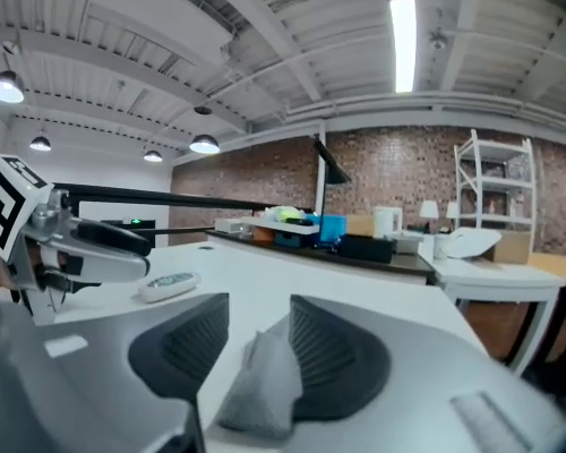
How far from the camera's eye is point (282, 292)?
0.335m

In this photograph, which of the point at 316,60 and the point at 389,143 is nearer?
the point at 316,60

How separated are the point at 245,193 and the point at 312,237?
319.7 cm

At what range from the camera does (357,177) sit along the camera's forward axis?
8.778 ft

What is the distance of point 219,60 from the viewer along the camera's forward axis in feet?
4.647

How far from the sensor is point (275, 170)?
341.0 centimetres

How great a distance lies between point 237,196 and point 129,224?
12.416 feet

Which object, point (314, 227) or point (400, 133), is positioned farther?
point (400, 133)

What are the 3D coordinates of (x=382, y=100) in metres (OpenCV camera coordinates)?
(1.538, -1.816, 1.999)

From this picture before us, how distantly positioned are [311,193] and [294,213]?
7.430ft

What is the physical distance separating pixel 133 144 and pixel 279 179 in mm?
4746

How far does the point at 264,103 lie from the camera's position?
2718mm

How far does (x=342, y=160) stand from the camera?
9.095ft

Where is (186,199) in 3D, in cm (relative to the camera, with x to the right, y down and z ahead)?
(-61.4, -16.5, 96.1)

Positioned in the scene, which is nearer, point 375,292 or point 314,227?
point 375,292

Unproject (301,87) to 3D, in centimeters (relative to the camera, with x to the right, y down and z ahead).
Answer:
(37.6, -225.8, 229.8)

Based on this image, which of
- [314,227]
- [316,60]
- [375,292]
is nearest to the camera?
[375,292]

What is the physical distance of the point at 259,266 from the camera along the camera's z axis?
0.473 metres

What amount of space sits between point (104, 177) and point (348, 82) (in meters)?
6.285

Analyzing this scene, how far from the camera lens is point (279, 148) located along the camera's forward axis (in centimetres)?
336.0

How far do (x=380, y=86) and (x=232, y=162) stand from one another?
3.510m

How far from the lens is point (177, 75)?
180.9 centimetres

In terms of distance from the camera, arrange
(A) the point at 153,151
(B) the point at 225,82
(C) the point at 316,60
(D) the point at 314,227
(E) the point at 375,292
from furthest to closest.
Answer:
(A) the point at 153,151 → (B) the point at 225,82 → (C) the point at 316,60 → (D) the point at 314,227 → (E) the point at 375,292
